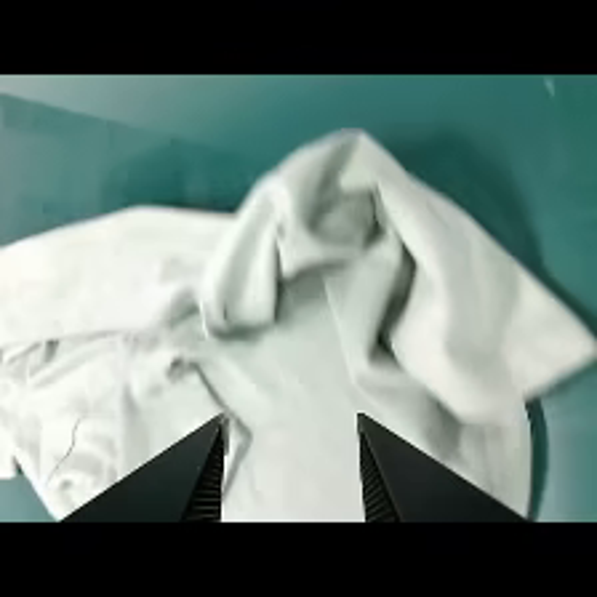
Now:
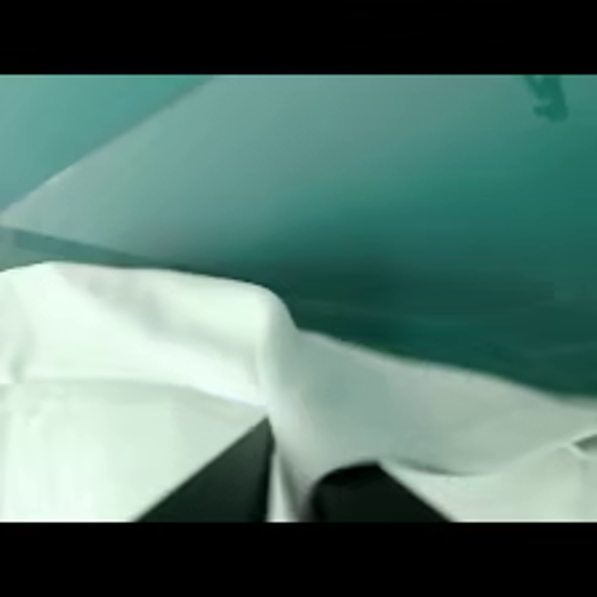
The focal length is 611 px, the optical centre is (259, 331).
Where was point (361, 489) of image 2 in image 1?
on the gripper
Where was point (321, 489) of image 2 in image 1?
on the gripper
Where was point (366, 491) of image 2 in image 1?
on the gripper
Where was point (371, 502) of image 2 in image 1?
on the gripper
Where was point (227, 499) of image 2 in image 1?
on the gripper
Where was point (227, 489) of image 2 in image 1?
on the gripper
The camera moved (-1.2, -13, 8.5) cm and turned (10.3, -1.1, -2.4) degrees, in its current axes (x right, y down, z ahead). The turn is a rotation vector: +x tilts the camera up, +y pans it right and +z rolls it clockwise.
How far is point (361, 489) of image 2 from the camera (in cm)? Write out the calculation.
Match in image 1: it moves with the camera, so can't triangulate
Estimated depth ≈ 11.7 cm
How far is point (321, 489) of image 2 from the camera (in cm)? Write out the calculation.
Match in image 1: it moves with the camera, so can't triangulate
Estimated depth ≈ 12.4 cm
